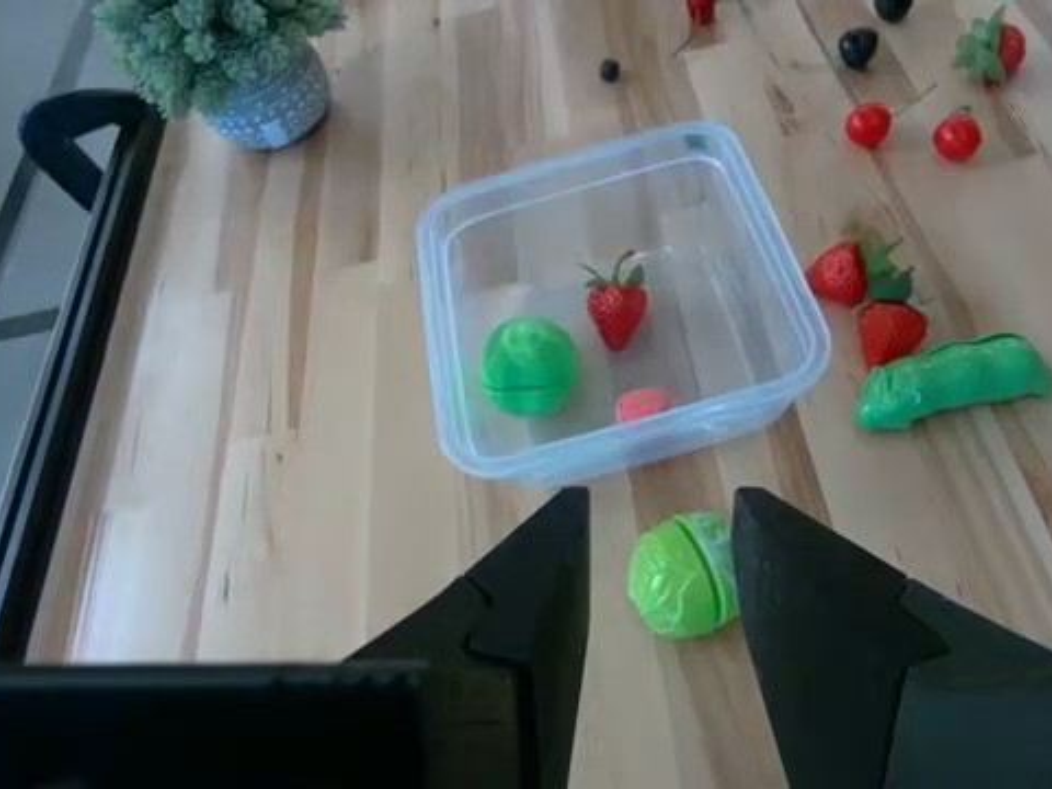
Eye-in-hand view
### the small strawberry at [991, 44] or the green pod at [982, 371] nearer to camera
The green pod, I think.

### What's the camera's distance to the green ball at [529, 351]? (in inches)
Close to 13.7 inches.

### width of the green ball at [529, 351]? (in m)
0.047 metres wide.

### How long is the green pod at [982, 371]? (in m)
0.084 metres end to end.

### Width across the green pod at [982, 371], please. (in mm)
30 millimetres wide.

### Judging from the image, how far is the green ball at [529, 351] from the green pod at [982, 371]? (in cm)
Approximately 21.1 centimetres.

